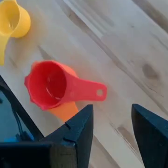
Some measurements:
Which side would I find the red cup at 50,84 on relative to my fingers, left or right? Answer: That's left.
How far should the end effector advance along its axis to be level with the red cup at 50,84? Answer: Something like 17.7 cm.
